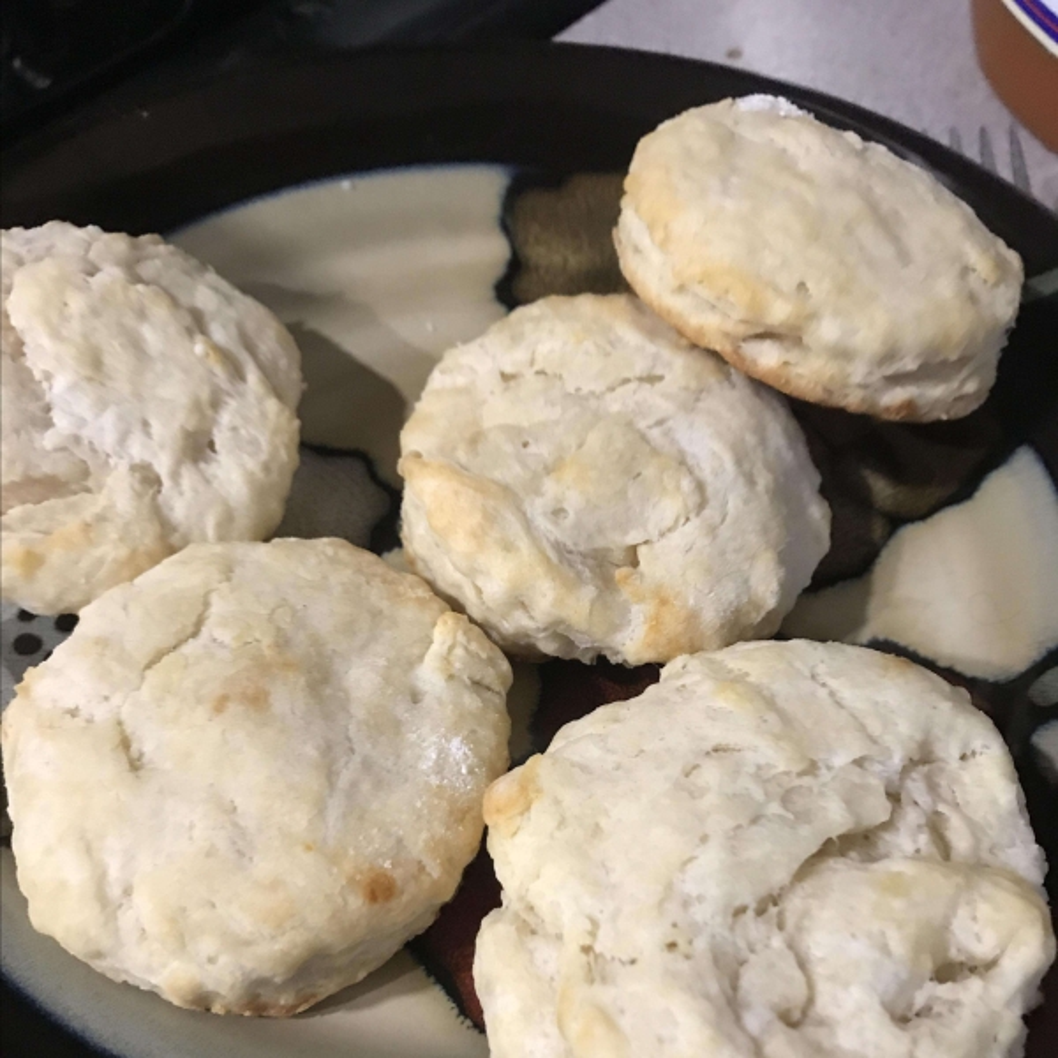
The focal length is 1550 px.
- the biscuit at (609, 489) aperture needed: 67 millimetres.
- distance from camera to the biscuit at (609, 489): 236 millimetres.
